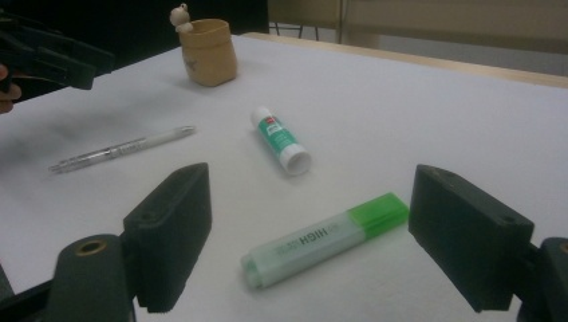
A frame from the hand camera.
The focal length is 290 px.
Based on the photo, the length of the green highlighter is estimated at 12.1cm.
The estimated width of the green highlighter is 2.4cm.
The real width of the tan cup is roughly 7.1cm.
